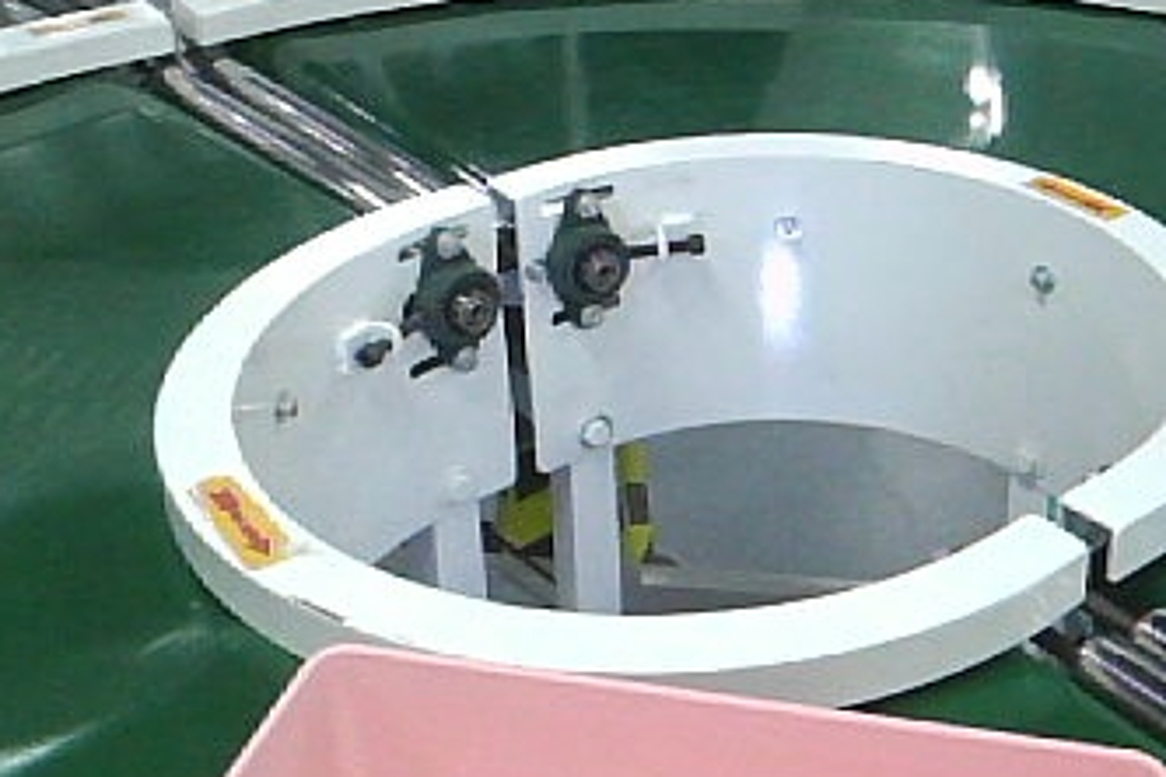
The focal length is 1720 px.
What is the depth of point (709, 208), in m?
1.273
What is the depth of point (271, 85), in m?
1.604
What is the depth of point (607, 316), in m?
1.283
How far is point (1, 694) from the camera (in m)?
0.803
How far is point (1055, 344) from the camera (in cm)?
121.6
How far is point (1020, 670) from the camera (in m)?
0.806
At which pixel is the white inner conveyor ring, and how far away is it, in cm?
(786, 407), 135.6 cm
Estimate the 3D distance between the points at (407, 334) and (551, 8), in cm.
66.4
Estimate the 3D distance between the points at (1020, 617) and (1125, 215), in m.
0.442
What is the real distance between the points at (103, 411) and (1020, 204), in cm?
61.4
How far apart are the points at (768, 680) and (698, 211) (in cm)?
57.1
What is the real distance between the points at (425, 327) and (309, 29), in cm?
57.9
